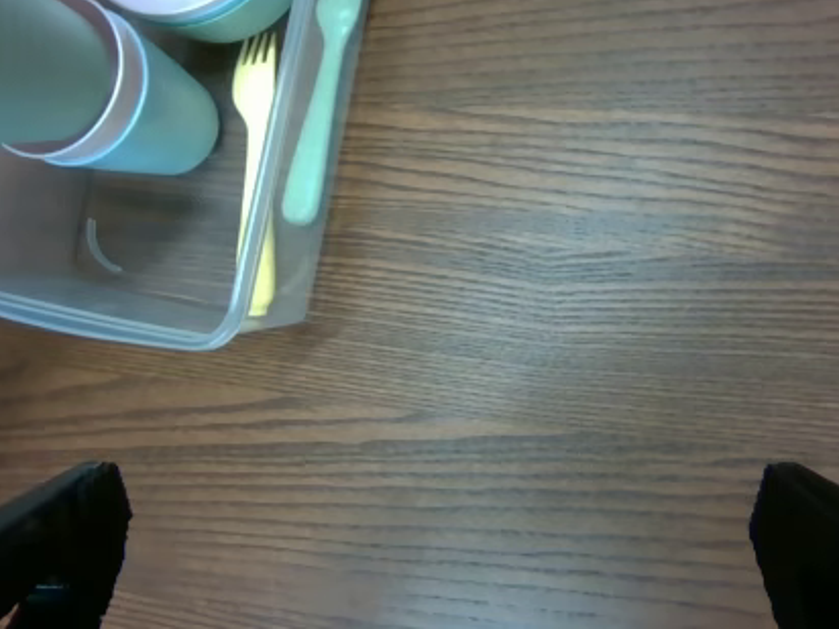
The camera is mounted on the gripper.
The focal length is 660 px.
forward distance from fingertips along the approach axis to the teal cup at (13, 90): 16.0 centimetres
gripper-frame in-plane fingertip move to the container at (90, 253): left 20.7 centimetres, down 9.1 centimetres
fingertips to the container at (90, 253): 36.8 centimetres
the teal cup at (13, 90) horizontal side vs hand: left
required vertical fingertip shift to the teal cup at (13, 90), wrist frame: up 3.0 centimetres
